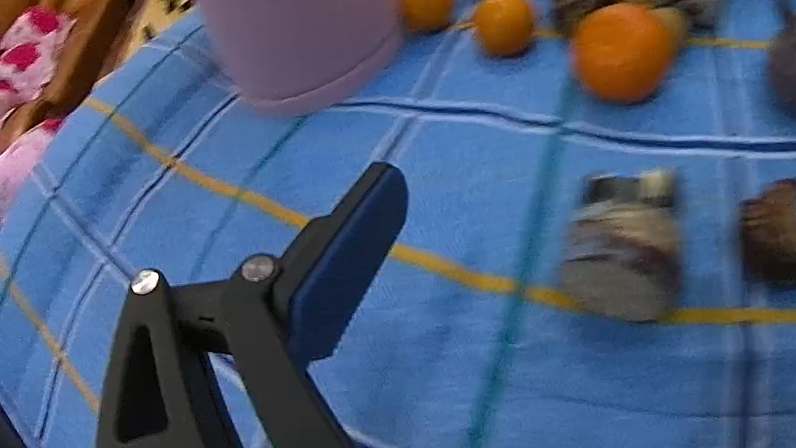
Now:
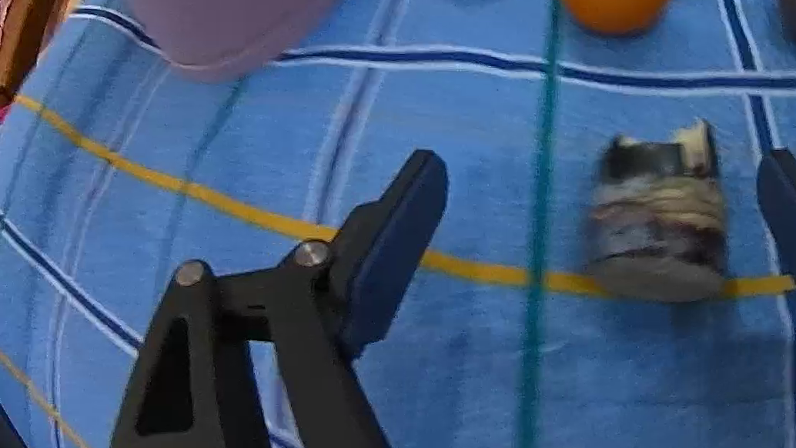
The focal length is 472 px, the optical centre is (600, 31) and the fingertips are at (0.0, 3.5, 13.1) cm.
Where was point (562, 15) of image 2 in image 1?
[575, 85]
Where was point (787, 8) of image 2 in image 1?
[773, 82]
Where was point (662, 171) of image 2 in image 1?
[621, 198]
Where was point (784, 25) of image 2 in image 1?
[771, 97]
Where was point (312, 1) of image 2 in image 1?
[367, 60]
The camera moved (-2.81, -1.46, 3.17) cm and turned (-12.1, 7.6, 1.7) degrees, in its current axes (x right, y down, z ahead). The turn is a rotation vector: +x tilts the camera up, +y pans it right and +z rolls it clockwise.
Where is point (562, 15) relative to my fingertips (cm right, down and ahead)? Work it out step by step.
Same point in image 1: (575, 85)
Lens distortion: small
With the camera's turn undone = (575, 85) rotated by (12.1, -7.6, -1.7) degrees = (511, -13)
Disparity in x = 511 - 562 = -51 px
Pixels from centre = 511 - 600 = -89 px
Depth = (focal length * move right - pixels from centre * move ahead) / disparity = (472 * (-2.81) - (-89) * 3.17) / (-51) = (-1326.32 - (-282.13)) / (-51) = -1044.19 / (-51) = 20.5 cm
Right of the camera = (x - centre x) * depth / focal length = (562 - 600) * 20.5 / 472 = -1.7 cm
Down from the camera = (y - centre y) * depth / focal length = (15 - 31) * 20.5 / 472 = -0.7 cm
Offset = (right, down, depth) - fingertips = (-1.7, -0.7, 20.5) - (0.0, 3.5, 13.1) = (-1.7, -4.2, 7.4) cm
Between the fingers? no
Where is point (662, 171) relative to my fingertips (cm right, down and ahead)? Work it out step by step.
Same point in image 1: (621, 198)
Lens distortion: small
With the camera's turn undone = (621, 198) rotated by (12.1, -7.6, -1.7) degrees = (562, 93)
Disparity in x = 562 - 662 = -100 px
Pixels from centre = 562 - 600 = -38 px
Depth = (focal length * move right - pixels from centre * move ahead) / disparity = (472 * (-2.81) - (-38) * 3.17) / (-100) = (-1326.32 - (-120.46)) / (-100) = -1205.86 / (-100) = 12.1 cm
Right of the camera = (x - centre x) * depth / focal length = (662 - 600) * 12.1 / 472 = 1.6 cm
Down from the camera = (y - centre y) * depth / focal length = (171 - 31) * 12.1 / 472 = 3.6 cm
Offset = (right, down, depth) - fingertips = (1.6, 3.6, 12.1) - (0.0, 3.5, 13.1) = (1.6, 0.1, -1.0) cm
Between the fingers? yes
